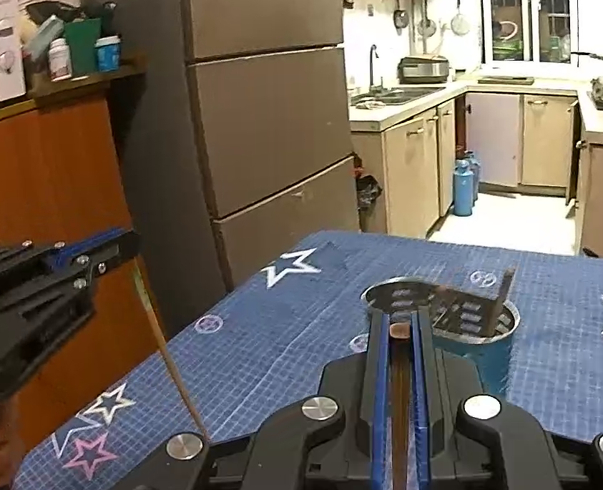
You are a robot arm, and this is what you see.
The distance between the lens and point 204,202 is 1.00 m.
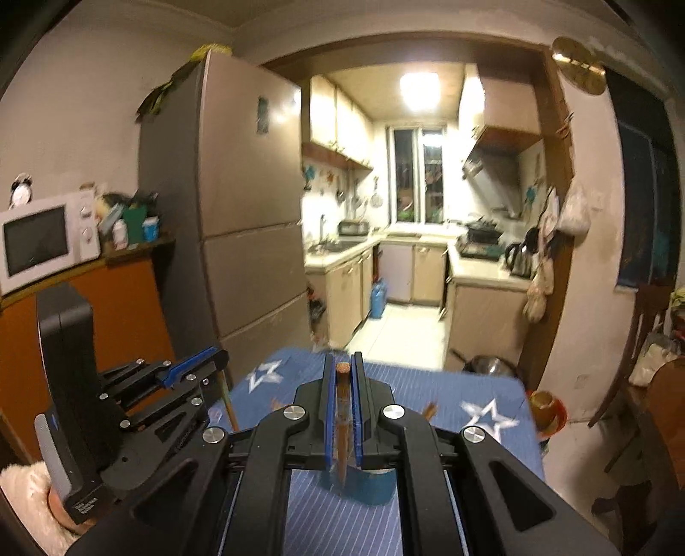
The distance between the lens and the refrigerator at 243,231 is 0.89 m.
